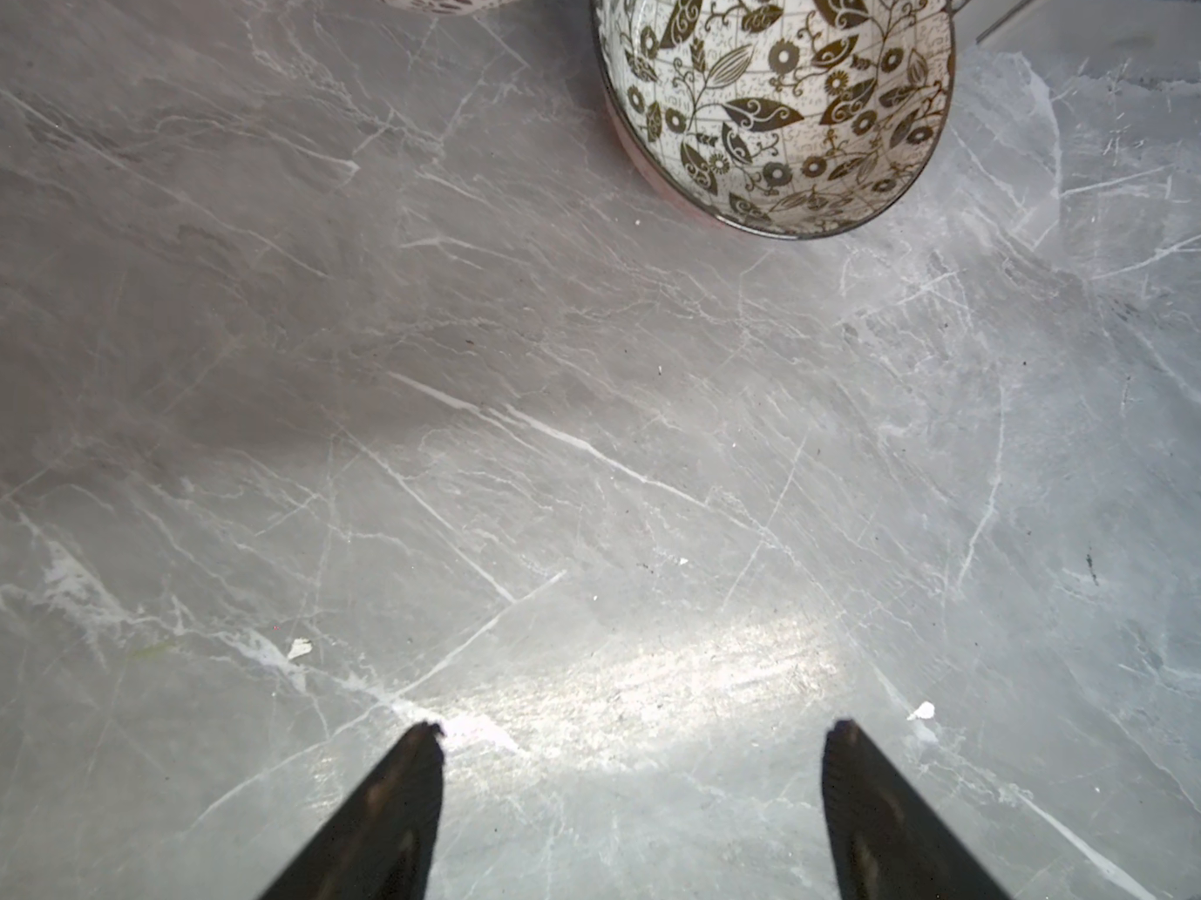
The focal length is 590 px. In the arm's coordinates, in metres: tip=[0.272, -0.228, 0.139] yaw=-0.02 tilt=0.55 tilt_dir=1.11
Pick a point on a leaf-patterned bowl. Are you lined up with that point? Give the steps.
Leaf-patterned bowl: pixel (774, 21)
Spot straight below the gripper: (552, 579)
Offset right in the image ≈ 0.078 m
Offset up in the image ≈ 0.192 m
Image right, in the arm's axes = (cos(yaw), sin(yaw)) = (cos(-0.02), sin(-0.02)) = (1.000, -0.020)
Image up, in the arm's axes = (-sin(yaw), cos(yaw)) = (0.020, 1.000)
Move = offset right × image right + offset up × image up = 0.078 × (1.000, -0.020) + 0.192 × (0.020, 1.000) = (0.082, 0.190) m
Goal = tip + move = (0.272, -0.228) + (0.082, 0.190) = (0.354, -0.038) m
Distance to move = √(0.082² + 0.190²) = 0.207 m
Lined up (within 0.02 m)? 0.207 ≥ 0.02, so no
